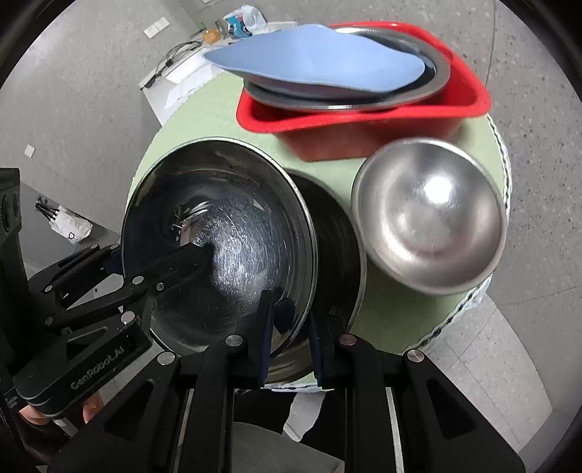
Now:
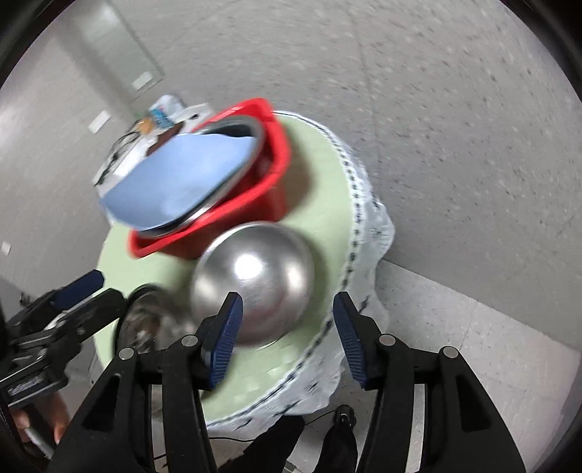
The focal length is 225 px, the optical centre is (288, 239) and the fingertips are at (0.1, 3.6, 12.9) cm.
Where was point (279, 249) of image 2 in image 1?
[476, 188]
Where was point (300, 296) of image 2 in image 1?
[481, 250]
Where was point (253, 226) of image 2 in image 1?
[448, 149]
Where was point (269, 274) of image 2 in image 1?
[456, 210]
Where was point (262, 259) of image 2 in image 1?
[457, 192]
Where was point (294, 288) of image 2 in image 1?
[478, 238]
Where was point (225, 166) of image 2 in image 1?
[394, 76]
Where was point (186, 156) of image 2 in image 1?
[330, 46]
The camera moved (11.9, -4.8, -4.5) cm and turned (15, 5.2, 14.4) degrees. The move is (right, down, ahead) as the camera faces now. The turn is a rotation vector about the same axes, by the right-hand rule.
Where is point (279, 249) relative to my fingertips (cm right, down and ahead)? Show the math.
In image 1: (476, 188)
Lens distortion: too large to triangulate
Depth by eye ≈ 19.1 cm
Right of the camera = (x − centre x) × depth / focal length = (279 − 288) × 19.1 / 225 = -0.8 cm
Down from the camera = (y − centre y) × depth / focal length = (249 − 239) × 19.1 / 225 = 0.8 cm
Offset = (right, down, depth) − fingertips = (-0.8, 0.8, 19.1) − (0.1, 3.6, 12.9) = (-0.9, -2.8, 6.2) cm
Between the fingers? no
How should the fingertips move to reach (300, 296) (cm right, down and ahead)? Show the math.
In image 1: (481, 250)
Lens distortion: too large to triangulate
Depth by eye ≈ 17.5 cm
Right of the camera = (x − centre x) × depth / focal length = (300 − 288) × 17.5 / 225 = 0.9 cm
Down from the camera = (y − centre y) × depth / focal length = (296 − 239) × 17.5 / 225 = 4.4 cm
Offset = (right, down, depth) − fingertips = (0.9, 4.4, 17.5) − (0.1, 3.6, 12.9) = (0.8, 0.8, 4.6) cm
Between the fingers? no
